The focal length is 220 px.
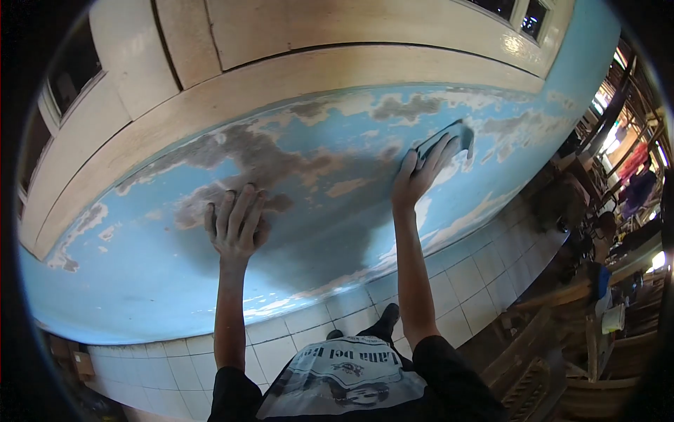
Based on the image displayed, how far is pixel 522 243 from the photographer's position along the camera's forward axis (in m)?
1.616

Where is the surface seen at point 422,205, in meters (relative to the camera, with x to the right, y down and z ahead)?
(0.193, -0.028, 0.544)

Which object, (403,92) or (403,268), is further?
(403,268)

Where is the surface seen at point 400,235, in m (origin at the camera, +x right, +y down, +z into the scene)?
(0.096, 0.036, 0.393)

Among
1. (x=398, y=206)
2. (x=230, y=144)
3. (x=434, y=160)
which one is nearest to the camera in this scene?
(x=230, y=144)

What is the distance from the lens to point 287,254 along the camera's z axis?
464 millimetres

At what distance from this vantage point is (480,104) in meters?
0.262

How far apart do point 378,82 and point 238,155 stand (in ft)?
0.532

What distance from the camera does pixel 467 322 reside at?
1347mm

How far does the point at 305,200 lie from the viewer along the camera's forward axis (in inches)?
12.61

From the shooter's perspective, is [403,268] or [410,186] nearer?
[410,186]

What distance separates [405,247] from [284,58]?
0.344m

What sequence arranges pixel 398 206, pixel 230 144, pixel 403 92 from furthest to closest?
pixel 398 206
pixel 403 92
pixel 230 144

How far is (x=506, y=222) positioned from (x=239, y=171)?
2332 millimetres

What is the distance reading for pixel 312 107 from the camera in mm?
187

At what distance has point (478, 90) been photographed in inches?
9.11

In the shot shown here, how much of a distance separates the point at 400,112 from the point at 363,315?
1393mm

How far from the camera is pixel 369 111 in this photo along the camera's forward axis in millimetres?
218

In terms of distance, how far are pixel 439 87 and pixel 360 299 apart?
1.415m

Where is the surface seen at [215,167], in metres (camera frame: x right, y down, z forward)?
(-0.141, -0.051, 0.194)

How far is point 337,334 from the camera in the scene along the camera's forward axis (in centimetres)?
128.5

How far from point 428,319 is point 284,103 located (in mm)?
401
